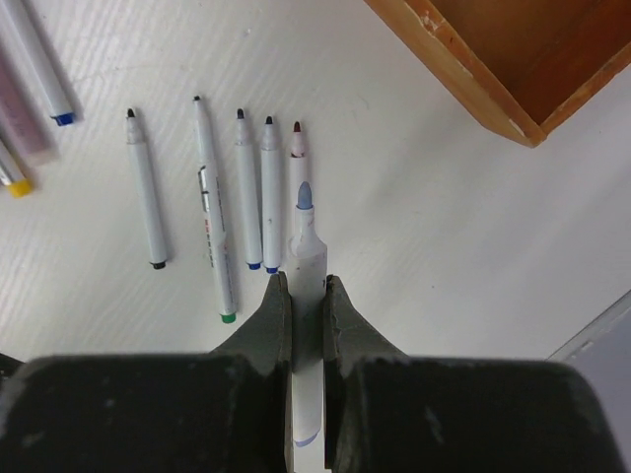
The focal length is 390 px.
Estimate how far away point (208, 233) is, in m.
0.207
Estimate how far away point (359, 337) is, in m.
0.086
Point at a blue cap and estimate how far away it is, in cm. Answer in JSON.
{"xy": [66, 118], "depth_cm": 18.3}
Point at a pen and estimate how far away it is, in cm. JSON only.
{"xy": [209, 179], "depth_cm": 19.5}
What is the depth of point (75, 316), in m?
0.238
